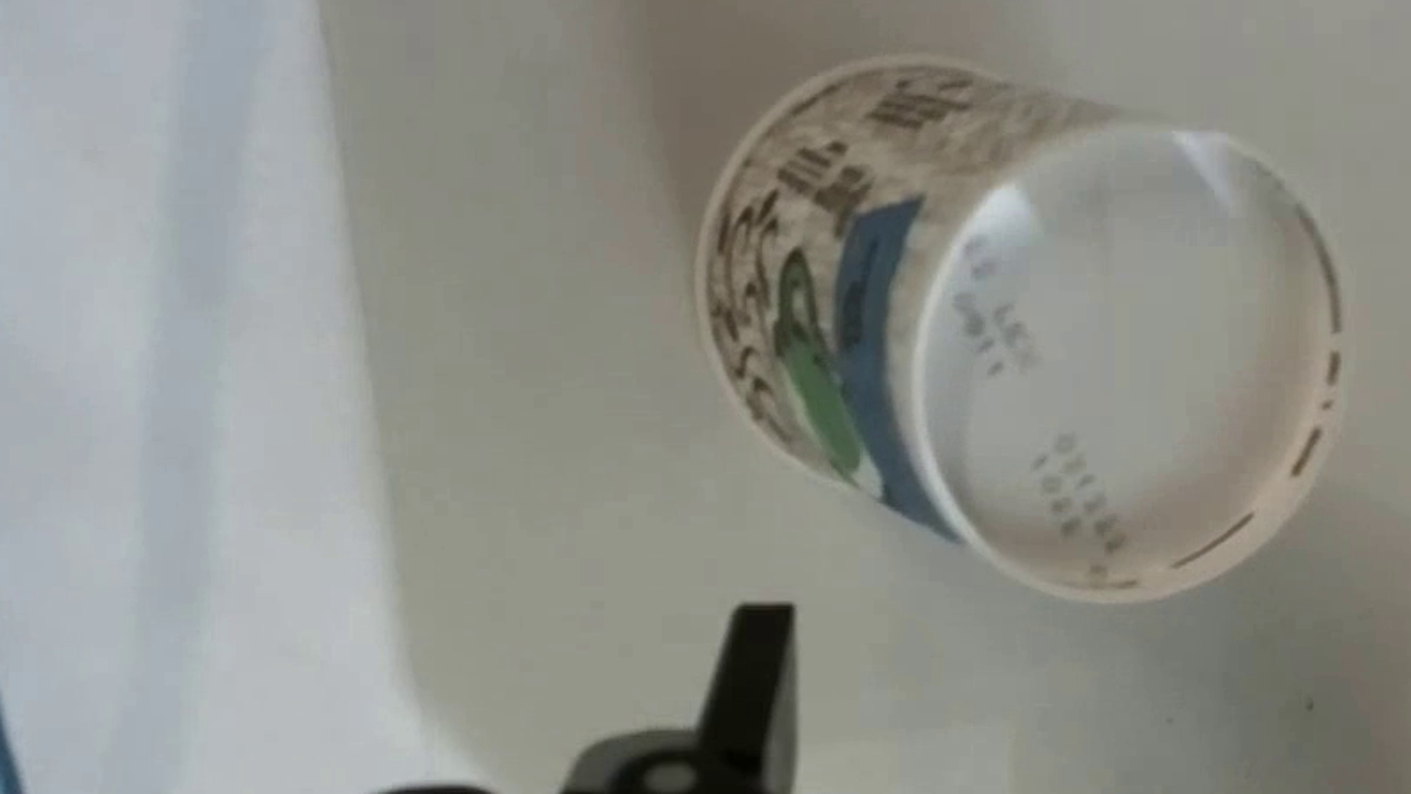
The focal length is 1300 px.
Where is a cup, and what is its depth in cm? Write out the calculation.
Position in the image: (1126, 357)
Opposite edges: (963, 544), (1079, 98)
Apparent size = sqrt((1079 - 963)^2 + (544 - 98)^2) = 461 px
Actual size: about 5.4 cm
Depth = focal length * actual size / apparent size = 1300 * 5.4 / 461 = 15.2 cm
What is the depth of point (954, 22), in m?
0.259
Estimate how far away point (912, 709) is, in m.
0.294
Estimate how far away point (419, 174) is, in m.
0.242
